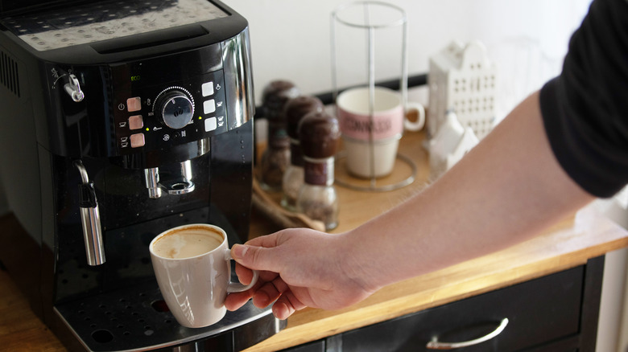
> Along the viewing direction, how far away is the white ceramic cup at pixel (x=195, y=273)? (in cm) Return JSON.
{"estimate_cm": 108.3}
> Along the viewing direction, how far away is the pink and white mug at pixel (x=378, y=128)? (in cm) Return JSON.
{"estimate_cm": 145.5}
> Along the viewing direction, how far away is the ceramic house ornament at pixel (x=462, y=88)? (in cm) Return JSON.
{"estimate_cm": 149.2}
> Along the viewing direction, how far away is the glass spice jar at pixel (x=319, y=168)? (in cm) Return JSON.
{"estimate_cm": 132.5}
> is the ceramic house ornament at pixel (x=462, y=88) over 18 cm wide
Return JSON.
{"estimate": false}
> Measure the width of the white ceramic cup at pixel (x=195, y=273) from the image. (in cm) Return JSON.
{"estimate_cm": 9.7}
